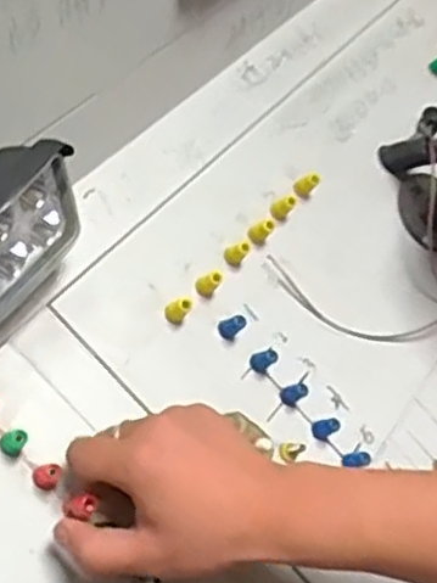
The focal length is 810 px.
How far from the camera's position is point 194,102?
0.609 m

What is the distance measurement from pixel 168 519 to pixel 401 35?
1.841 ft

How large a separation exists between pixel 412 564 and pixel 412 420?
20.2 cm

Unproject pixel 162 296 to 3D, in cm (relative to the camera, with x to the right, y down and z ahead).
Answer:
(-3.8, 0.3, 55.0)

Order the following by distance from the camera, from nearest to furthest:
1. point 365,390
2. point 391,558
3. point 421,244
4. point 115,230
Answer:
point 391,558 < point 115,230 < point 365,390 < point 421,244

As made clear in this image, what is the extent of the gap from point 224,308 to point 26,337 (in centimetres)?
14.5

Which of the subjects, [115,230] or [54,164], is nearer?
[54,164]

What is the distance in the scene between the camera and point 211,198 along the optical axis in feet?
1.975

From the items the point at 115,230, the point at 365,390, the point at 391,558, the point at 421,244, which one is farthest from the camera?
the point at 421,244

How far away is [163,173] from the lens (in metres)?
0.584

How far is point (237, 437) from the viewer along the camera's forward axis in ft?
1.554

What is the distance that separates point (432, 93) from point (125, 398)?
472 millimetres

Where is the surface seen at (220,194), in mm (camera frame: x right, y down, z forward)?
(2, -73, 608)

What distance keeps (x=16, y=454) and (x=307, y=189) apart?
11.94 inches

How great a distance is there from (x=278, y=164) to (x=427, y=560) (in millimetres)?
328

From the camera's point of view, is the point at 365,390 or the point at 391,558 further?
the point at 365,390

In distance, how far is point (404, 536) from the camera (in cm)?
43.4

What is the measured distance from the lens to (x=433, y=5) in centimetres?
84.3

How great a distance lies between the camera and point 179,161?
0.596 m

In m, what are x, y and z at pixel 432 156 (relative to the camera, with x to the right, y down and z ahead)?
(0.178, -0.112, 0.676)

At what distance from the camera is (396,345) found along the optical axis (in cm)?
64.8

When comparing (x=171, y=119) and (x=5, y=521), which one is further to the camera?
(x=171, y=119)

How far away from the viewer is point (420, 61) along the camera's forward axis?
80.2 centimetres
